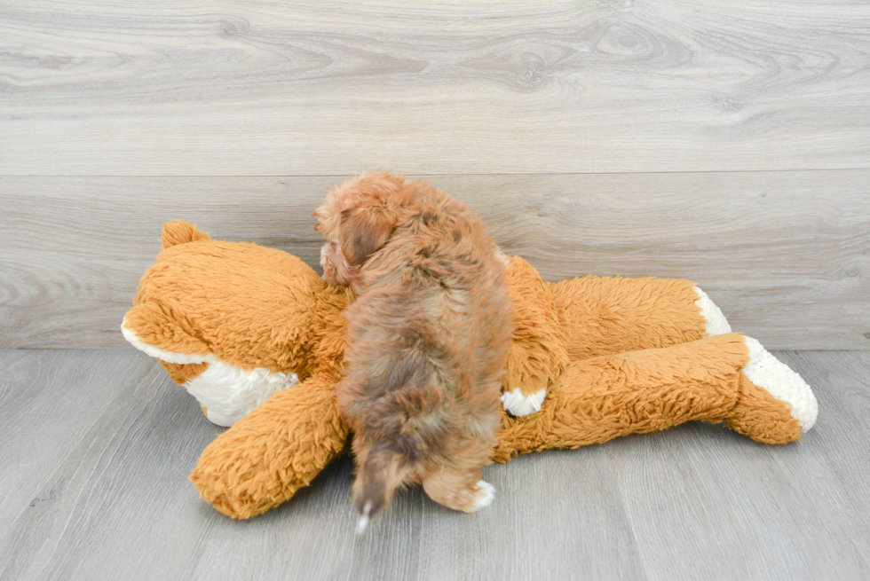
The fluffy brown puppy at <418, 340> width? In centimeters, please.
Roughly 13.9 centimetres
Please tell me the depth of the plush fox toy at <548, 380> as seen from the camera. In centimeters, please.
Roughly 69.6 centimetres
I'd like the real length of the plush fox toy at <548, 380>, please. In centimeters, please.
Roughly 65.1 centimetres
